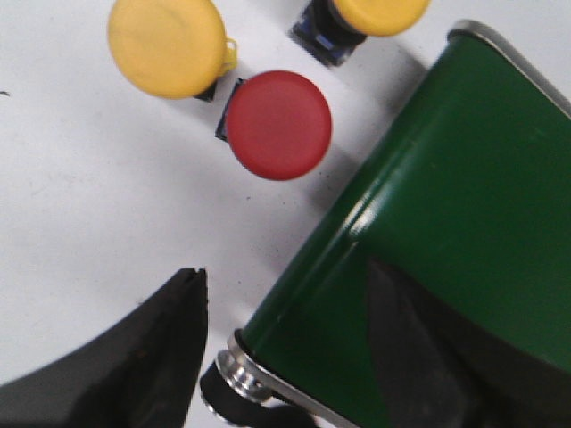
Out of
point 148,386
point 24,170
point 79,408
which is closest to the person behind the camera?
point 79,408

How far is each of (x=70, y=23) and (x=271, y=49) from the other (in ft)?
0.309

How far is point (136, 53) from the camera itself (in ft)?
0.467

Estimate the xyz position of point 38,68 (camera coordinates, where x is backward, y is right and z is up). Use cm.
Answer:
(-20.6, -11.5, 5.9)

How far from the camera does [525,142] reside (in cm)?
17.5

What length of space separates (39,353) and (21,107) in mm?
125

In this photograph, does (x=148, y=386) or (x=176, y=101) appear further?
(x=176, y=101)

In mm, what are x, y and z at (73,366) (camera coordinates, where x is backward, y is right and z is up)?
(-71, -34, -28)

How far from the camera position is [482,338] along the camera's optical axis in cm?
8.1

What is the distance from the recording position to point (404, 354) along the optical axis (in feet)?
0.313

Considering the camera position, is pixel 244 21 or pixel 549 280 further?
pixel 244 21

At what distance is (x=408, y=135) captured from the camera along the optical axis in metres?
0.170

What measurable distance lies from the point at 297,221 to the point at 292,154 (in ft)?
0.285

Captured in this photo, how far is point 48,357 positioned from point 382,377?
19.2 cm

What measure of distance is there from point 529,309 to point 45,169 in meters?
0.230

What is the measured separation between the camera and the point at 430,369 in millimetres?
82

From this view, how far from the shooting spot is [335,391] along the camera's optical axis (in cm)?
17.9

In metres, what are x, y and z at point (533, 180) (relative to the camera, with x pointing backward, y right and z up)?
(-0.179, 0.100, 0.006)

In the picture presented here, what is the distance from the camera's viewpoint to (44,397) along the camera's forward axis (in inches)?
2.42

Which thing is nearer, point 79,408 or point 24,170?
point 79,408

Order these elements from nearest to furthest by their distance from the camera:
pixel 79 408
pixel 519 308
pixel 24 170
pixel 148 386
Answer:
1. pixel 79 408
2. pixel 148 386
3. pixel 519 308
4. pixel 24 170

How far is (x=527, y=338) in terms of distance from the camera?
191mm

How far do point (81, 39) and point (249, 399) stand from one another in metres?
0.176
